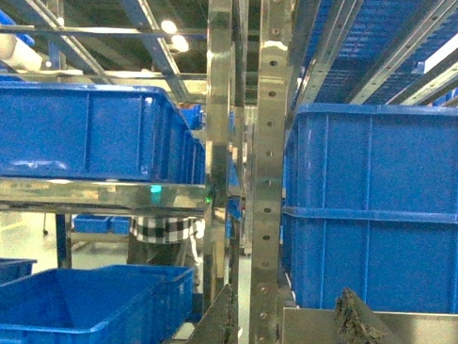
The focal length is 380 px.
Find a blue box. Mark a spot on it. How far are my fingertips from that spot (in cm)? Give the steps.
Where the fingertips would meet: at (284, 301), depth ≈ 10.1 cm
Blue box: at (406, 262), depth ≈ 57.3 cm
Ahead = object depth - fingertip depth = 57.3 - 10.1 = 47.2 cm
Right of the fingertips ≈ 22.9 cm
Down from the fingertips ≈ 4.8 cm
Straight-line distance = √(ahead² + right² + down²) = √(47.2² + 22.9² + 4.8²) = 52.7 cm
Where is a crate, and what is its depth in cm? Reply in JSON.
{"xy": [55, 340], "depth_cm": 58.5}
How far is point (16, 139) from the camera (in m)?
0.712
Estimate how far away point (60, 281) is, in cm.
101.2
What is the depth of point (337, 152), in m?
0.572
